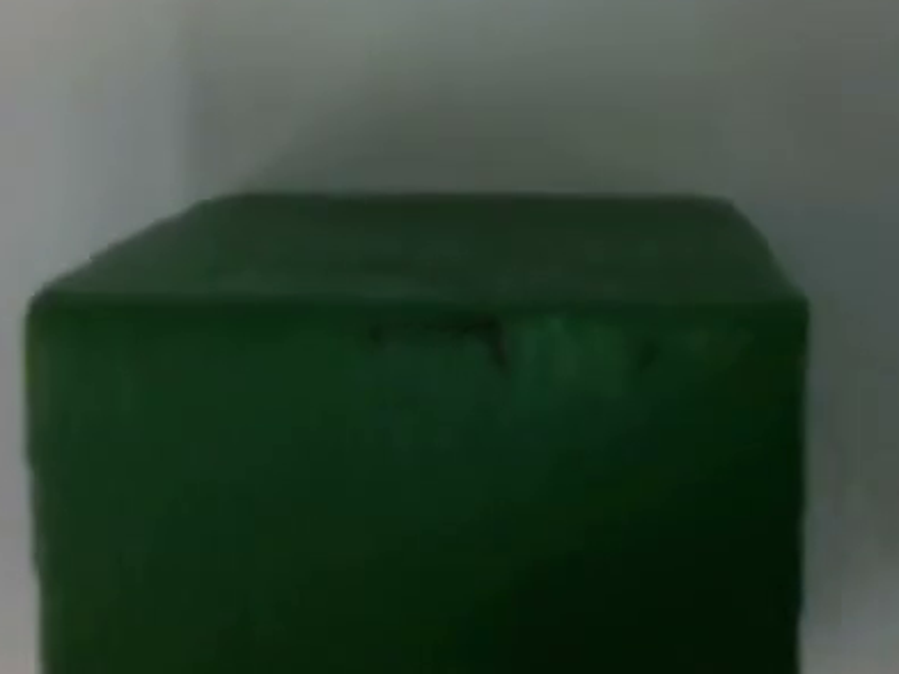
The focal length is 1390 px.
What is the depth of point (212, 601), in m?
0.090
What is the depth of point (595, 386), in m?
0.085
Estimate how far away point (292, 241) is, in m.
0.111
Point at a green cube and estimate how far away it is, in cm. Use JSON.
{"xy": [423, 500], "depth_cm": 8.7}
